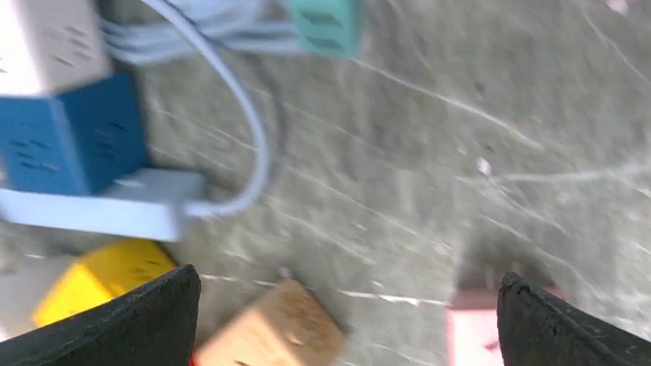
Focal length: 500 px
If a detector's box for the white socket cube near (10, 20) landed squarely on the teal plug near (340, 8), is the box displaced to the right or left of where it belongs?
right
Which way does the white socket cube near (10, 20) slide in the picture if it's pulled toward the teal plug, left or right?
right
